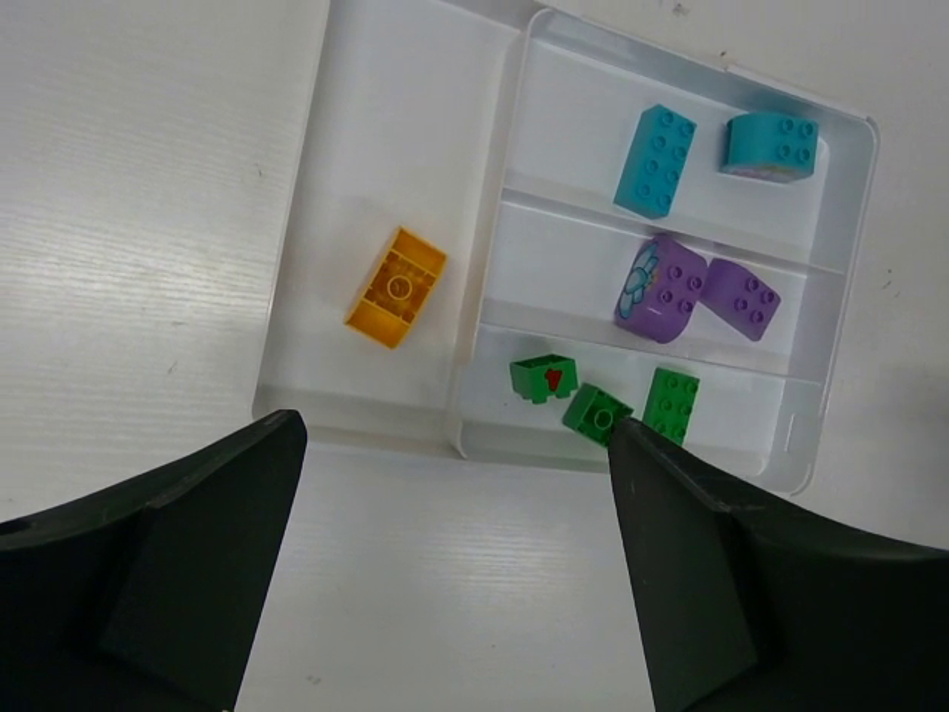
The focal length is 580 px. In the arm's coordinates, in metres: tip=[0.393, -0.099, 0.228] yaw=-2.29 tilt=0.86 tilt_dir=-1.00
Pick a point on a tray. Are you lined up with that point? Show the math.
Tray: pixel (415, 119)
Where the gripper would land, going straight down: (357, 366)
Gap right in the picture ≈ 0.034 m
Gap up in the picture ≈ 0.147 m
Picture right, in the arm's axes = (cos(yaw), sin(yaw)) = (cos(-2.29), sin(-2.29)) = (-0.659, -0.752)
Picture up, in the arm's axes = (-sin(yaw), cos(yaw)) = (0.752, -0.659)
Move = gap right × picture right + gap up × picture up = 0.034 × (-0.659, -0.752) + 0.147 × (0.752, -0.659) = (0.088, -0.122) m
New position = tip + move = (0.393, -0.099) + (0.088, -0.122) = (0.481, -0.221) m
Distance to move = √(0.088² + (-0.122)²) = 0.150 m
Lined up (within 0.02 m)? 0.150 ≥ 0.02, so no
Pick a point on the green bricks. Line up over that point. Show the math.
Green bricks: pixel (670, 404)
Where the gripper would land, going straight down: (357, 366)
Gap right in the picture ≈ 0.211 m
Gap up in the picture ≈ -0.028 m
Picture right, in the arm's axes = (cos(yaw), sin(yaw)) = (cos(-2.29), sin(-2.29)) = (-0.659, -0.752)
Picture up, in the arm's axes = (-sin(yaw), cos(yaw)) = (0.752, -0.659)
Move = gap right × picture right + gap up × picture up = 0.211 × (-0.659, -0.752) + (-0.028) × (0.752, -0.659) = (-0.160, -0.140) m
New position = tip + move = (0.393, -0.099) + (-0.160, -0.140) = (0.233, -0.239) m
Distance to move = √((-0.160)² + (-0.140)²) = 0.213 m
Lined up to begin with (within 0.02 m)? 0.213 ≥ 0.02, so no
